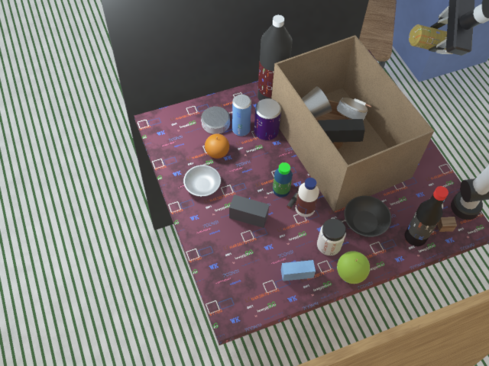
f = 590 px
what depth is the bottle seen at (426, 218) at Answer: The camera is 145cm from the bottle seen at (426, 218).
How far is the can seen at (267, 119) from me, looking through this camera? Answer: 166cm.
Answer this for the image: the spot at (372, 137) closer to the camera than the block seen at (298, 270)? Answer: No.
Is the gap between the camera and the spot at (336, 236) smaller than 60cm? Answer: No.
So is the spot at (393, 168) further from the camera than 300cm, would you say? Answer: No.
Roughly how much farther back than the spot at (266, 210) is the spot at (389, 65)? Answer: The spot at (389, 65) is farther by 158cm.
